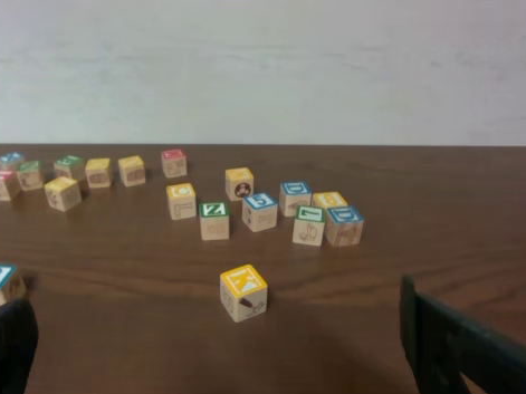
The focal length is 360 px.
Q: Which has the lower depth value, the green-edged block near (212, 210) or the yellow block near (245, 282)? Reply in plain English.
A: Comparing the green-edged block near (212, 210) and the yellow block near (245, 282), the smaller distance from the camera belongs to the yellow block.
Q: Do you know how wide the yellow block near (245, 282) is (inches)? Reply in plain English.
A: The yellow block near (245, 282) has a width of 1.1 inches.
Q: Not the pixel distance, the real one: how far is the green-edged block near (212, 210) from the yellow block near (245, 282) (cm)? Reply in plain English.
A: Measured in 3D, the distance from the green-edged block near (212, 210) to the yellow block near (245, 282) is 11.3 centimeters.
